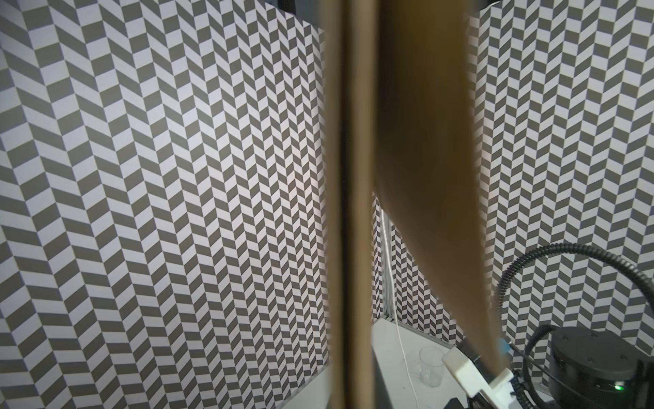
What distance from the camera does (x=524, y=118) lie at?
55.0cm

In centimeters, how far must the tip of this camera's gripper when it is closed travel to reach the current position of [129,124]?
47.5

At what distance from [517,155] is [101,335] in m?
0.924

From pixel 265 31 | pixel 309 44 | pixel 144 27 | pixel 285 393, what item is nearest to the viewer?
pixel 144 27

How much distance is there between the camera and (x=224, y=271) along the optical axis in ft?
1.673

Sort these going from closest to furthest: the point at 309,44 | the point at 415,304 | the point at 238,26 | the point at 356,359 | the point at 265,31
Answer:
the point at 356,359, the point at 238,26, the point at 265,31, the point at 309,44, the point at 415,304

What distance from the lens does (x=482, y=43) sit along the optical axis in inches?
22.67

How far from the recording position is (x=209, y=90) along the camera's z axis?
436mm

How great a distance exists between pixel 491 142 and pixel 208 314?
0.793m

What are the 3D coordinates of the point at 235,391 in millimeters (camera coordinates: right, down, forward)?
(-277, 394, 561)

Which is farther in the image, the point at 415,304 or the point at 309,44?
the point at 415,304

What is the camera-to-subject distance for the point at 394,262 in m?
0.898

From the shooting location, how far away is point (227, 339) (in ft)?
1.759

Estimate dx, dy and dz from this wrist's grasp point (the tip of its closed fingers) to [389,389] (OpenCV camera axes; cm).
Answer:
(11.7, 39.3, 54.6)

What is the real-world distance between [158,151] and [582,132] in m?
0.836

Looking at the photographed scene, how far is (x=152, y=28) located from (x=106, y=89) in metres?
0.119

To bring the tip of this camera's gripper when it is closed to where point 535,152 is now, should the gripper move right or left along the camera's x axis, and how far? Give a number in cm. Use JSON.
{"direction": "right", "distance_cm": 45.1}

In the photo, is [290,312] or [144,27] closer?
[144,27]

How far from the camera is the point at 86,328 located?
0.367 metres

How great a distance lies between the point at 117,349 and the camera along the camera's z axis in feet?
1.311

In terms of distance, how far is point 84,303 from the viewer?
360 mm

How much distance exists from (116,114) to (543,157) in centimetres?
83.8

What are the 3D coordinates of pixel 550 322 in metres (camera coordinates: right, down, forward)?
(0.537, 0.251, 0.604)

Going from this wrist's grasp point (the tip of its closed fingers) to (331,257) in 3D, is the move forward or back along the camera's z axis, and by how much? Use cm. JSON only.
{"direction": "back", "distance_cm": 3.0}

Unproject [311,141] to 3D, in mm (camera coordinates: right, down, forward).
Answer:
(-96, -203, 630)

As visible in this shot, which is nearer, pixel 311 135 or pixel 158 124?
pixel 158 124

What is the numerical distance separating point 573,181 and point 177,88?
2.702ft
